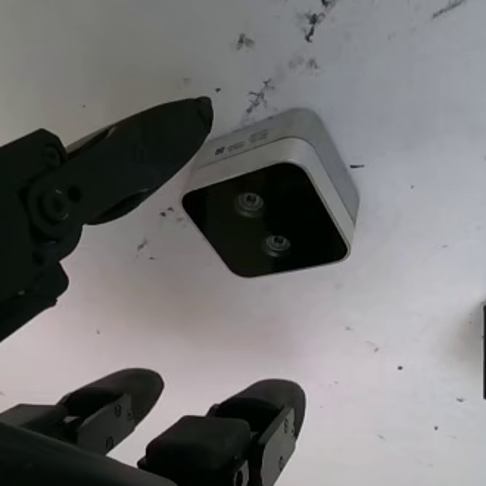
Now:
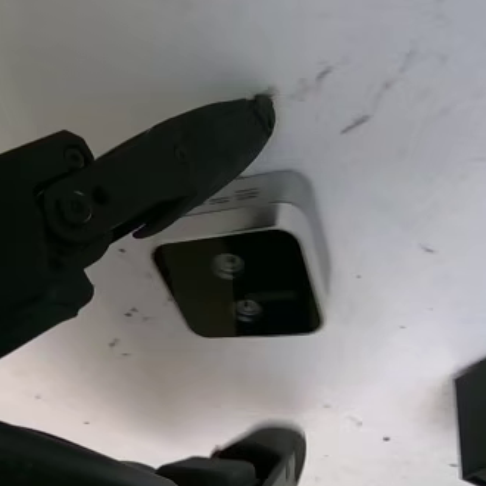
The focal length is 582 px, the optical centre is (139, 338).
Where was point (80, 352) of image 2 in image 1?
[102, 259]
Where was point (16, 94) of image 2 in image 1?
out of view
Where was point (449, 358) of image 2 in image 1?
[482, 285]
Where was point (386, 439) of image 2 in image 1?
[400, 368]
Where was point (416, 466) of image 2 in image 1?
[424, 398]
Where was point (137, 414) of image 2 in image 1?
[152, 326]
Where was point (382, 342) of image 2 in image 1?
[417, 262]
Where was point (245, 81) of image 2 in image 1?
out of view
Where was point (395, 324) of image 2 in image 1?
[435, 244]
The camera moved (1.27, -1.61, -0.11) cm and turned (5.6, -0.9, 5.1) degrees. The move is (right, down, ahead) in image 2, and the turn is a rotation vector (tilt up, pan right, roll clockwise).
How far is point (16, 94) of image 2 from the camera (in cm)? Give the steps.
In image 1: out of view, so can't triangulate
Depth ≈ 15.4 cm
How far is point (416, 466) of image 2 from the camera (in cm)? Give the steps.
In image 1: (424, 398)
Lens distortion: small
Without the rotation = (424, 398) rotated by (-5.6, 0.9, -5.1) degrees = (446, 430)
Disparity in y = 430 - 466 = -36 px
Pixels from centre = 430 - 338 = 92 px
Depth = (focal length * move down - pixels from centre * move ahead) / disparity = (582 * (-1.61) - 92 * (-0.11)) / (-36) = (-937.02 - (-10.12)) / (-36) = -926.9 / (-36) = 25.7 cm
